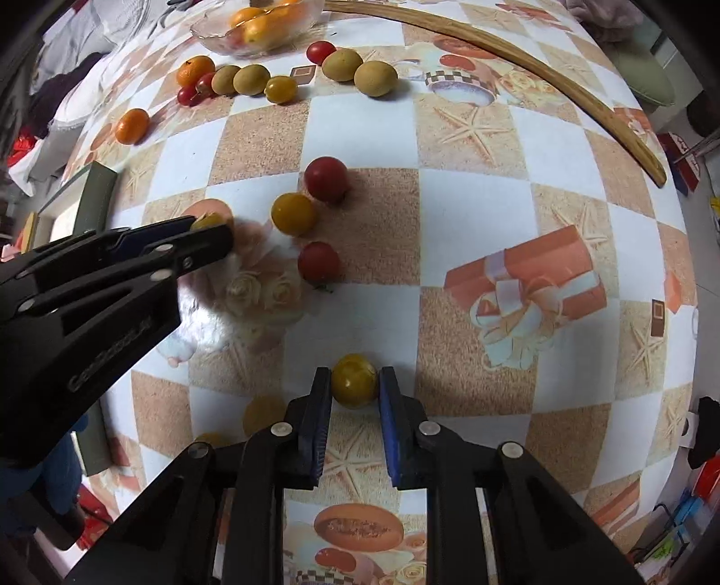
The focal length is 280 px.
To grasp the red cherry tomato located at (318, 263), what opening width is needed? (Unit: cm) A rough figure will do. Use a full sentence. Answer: Side to side, the width of the red cherry tomato located at (318, 263) is about 2 cm.
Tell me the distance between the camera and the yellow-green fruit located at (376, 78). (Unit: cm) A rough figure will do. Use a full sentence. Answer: The yellow-green fruit located at (376, 78) sits 12 cm from the camera.
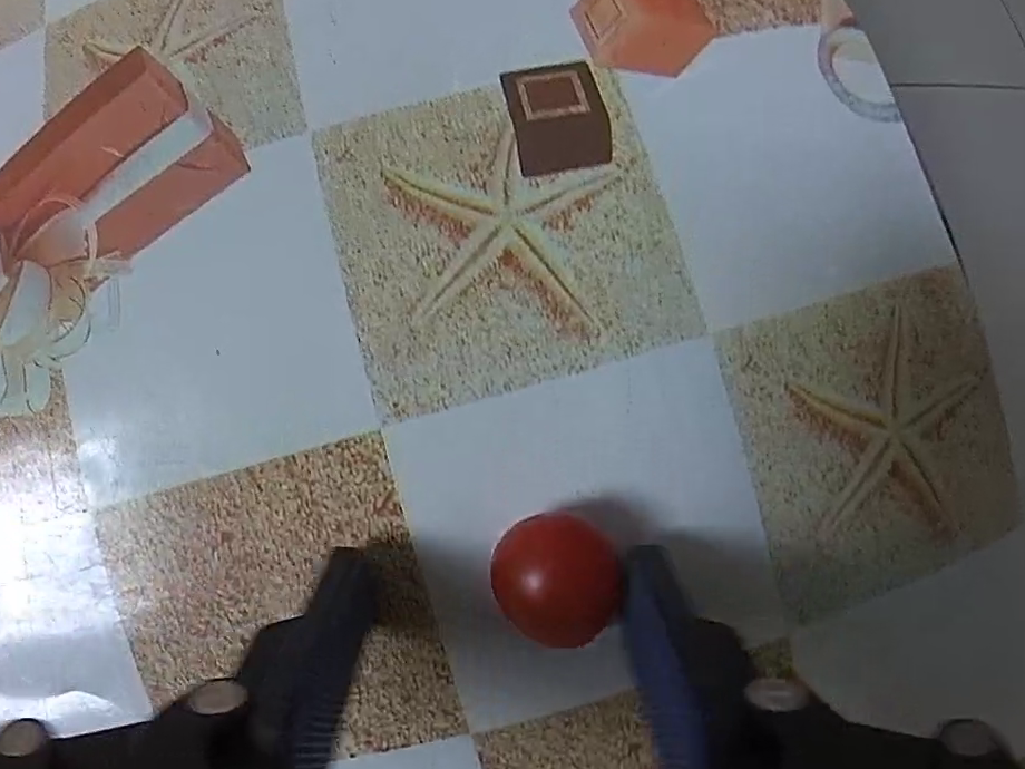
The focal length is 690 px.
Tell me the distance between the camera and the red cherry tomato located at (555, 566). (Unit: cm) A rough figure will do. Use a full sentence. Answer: The red cherry tomato located at (555, 566) sits 11 cm from the camera.
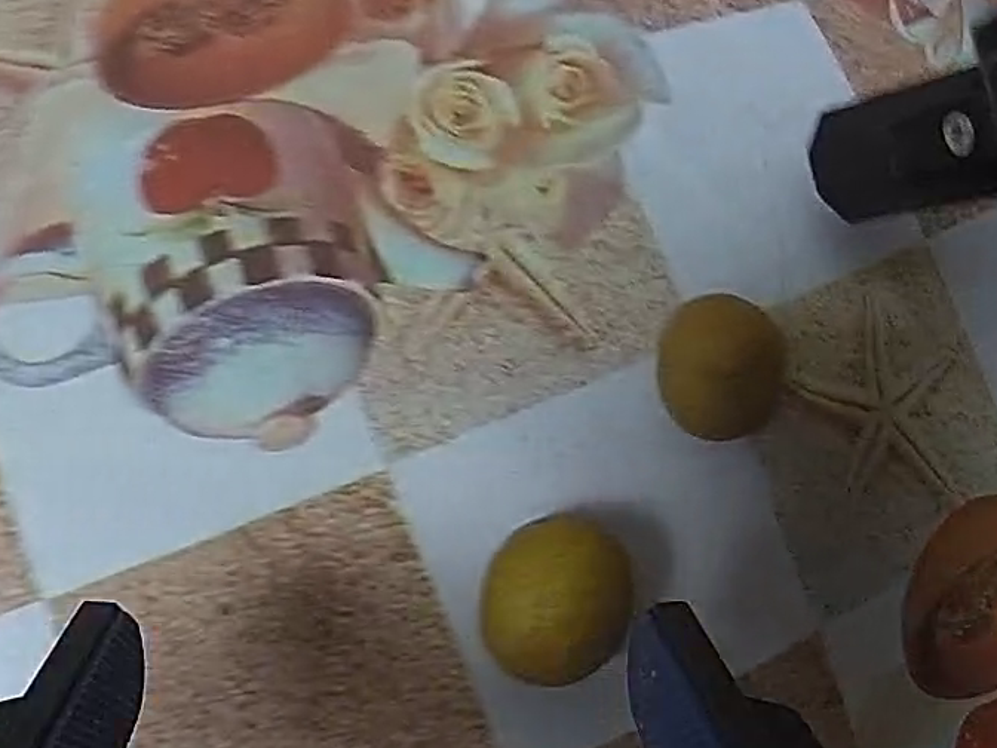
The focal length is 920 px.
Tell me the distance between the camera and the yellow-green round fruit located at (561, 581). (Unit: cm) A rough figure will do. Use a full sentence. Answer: The yellow-green round fruit located at (561, 581) sits 14 cm from the camera.
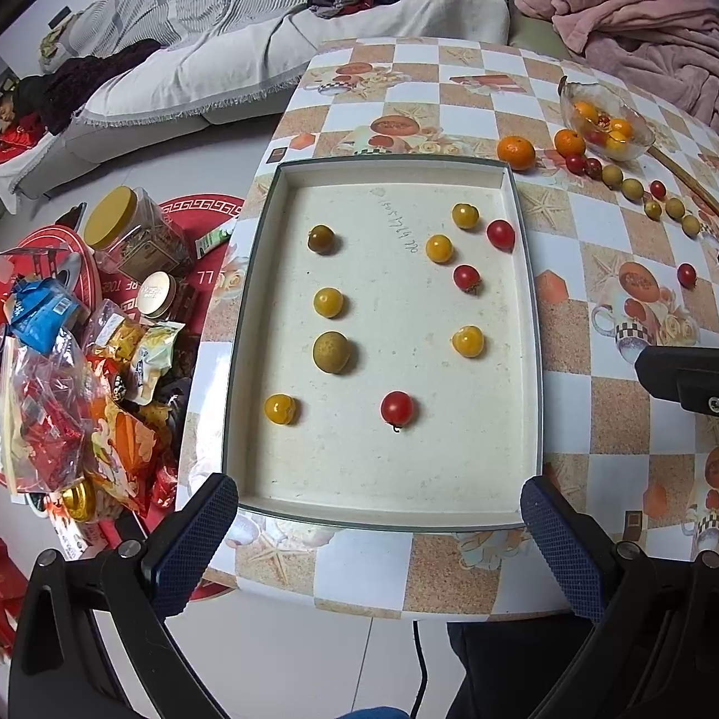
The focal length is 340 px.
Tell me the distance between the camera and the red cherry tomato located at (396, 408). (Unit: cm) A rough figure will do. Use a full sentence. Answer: The red cherry tomato located at (396, 408) sits 22 cm from the camera.
